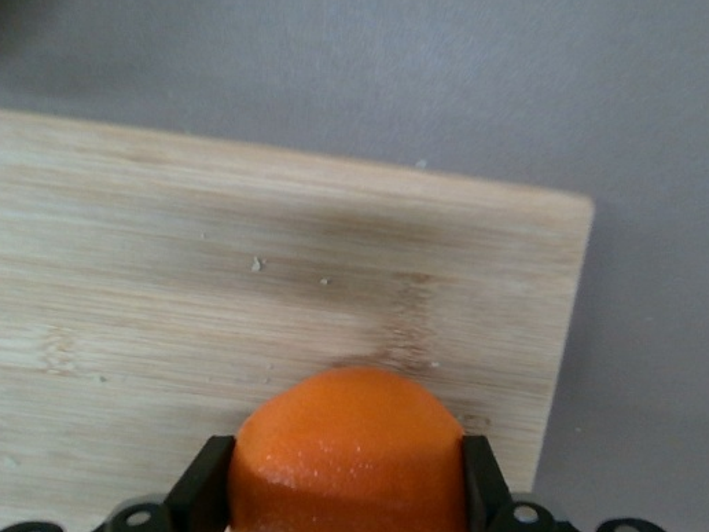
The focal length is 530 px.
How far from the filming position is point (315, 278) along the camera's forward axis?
184mm

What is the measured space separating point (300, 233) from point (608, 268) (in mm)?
114

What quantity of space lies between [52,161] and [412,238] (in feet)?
0.401

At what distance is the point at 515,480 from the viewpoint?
0.652 ft

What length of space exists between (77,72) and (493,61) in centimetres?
14.4

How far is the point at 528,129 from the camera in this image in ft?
0.603

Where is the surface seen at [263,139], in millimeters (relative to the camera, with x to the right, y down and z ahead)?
(-32, -45, 188)

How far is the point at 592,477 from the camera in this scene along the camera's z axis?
0.693ft

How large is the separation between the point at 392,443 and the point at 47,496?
0.491 feet

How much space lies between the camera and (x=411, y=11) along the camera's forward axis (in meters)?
0.177

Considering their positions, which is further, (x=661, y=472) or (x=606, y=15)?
(x=661, y=472)

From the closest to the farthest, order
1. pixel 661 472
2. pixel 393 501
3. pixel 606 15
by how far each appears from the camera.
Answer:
pixel 393 501 < pixel 606 15 < pixel 661 472

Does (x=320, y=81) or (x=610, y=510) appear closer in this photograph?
(x=320, y=81)

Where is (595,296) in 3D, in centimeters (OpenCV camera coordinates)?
(9.1, 1.1, 19.6)

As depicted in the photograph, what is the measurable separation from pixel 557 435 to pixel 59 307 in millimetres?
192

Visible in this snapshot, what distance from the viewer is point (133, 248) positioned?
185 millimetres

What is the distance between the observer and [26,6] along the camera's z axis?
0.599 feet

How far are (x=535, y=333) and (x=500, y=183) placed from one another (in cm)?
5.5

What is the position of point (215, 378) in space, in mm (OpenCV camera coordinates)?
(-50, 40, 194)

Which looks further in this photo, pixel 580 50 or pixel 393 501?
pixel 580 50

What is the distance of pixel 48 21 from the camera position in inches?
7.21

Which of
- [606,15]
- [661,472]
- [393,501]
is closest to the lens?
[393,501]

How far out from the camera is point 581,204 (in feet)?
0.578
